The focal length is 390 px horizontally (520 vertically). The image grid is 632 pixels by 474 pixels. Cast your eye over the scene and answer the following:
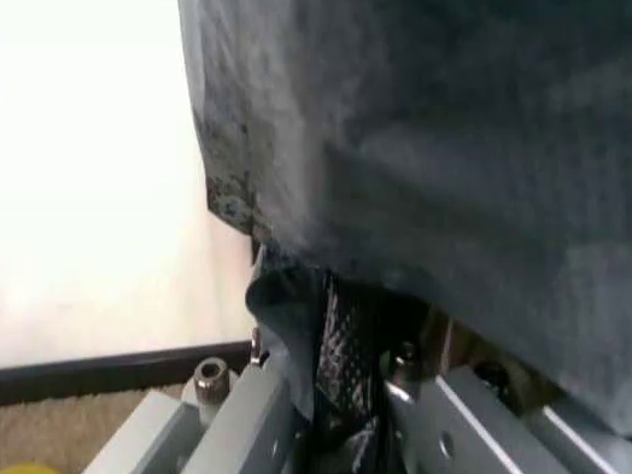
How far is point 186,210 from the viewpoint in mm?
368

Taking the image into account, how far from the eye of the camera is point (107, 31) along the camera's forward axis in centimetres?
26.1

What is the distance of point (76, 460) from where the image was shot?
424 mm

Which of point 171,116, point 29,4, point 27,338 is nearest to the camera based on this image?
point 29,4

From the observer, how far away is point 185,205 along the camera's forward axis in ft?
1.195

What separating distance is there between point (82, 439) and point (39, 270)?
0.181 meters

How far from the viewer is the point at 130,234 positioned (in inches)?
14.31

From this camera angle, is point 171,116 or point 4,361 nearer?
point 171,116

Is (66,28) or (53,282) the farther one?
(53,282)

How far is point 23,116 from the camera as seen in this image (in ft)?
0.889

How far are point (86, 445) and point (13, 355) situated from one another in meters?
0.112

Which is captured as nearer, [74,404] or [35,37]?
[35,37]

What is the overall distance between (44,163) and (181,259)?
142mm

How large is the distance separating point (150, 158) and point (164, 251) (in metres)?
0.088

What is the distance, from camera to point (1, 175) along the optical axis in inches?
11.35

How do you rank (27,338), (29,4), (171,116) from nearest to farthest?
(29,4)
(171,116)
(27,338)

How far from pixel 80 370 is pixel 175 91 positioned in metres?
0.299

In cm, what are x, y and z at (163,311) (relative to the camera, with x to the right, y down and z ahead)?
(-17.5, 6.5, 43.3)

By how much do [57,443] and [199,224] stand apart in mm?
271

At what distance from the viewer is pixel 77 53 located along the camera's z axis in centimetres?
26.2

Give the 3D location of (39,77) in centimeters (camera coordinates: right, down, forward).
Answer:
(-19.3, -8.3, 26.1)

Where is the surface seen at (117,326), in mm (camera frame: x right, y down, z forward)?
(-226, 76, 425)

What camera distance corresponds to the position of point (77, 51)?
26.1 cm
